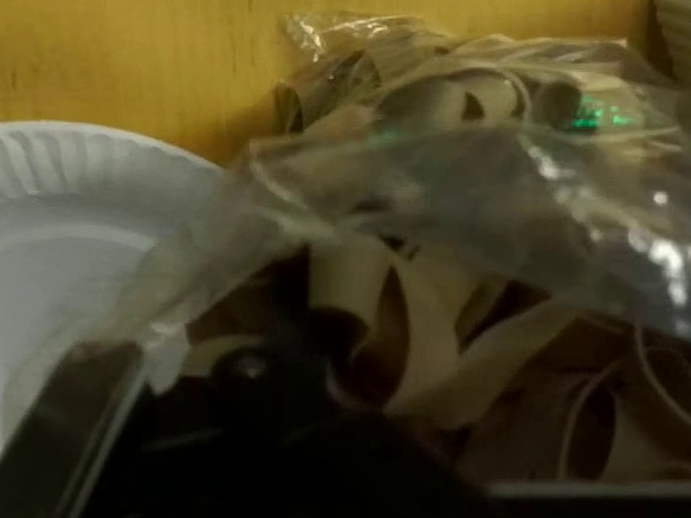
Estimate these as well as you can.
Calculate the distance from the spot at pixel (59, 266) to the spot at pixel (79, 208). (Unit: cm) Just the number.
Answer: 2.6
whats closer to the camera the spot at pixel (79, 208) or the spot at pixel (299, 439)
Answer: spot at pixel (299, 439)
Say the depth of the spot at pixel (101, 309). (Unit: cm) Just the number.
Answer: 33.1
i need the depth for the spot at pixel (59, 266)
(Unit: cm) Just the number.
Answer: 32.4
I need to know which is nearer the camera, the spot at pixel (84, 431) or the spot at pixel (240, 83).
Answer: spot at pixel (84, 431)
